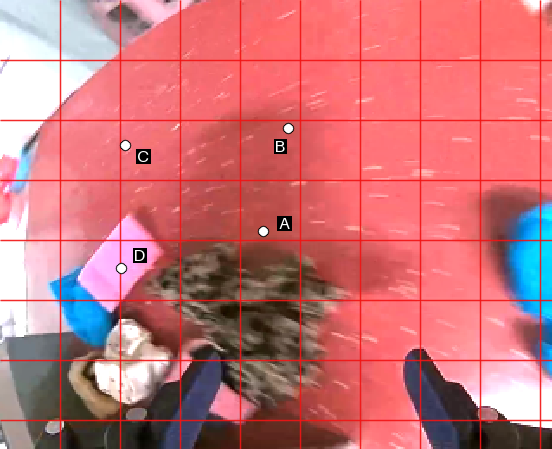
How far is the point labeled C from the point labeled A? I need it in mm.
Approximately 212 mm

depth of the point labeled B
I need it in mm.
Approximately 222 mm

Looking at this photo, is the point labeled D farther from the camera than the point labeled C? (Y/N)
N

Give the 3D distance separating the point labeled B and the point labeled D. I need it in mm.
Approximately 168 mm

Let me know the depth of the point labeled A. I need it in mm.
Approximately 213 mm

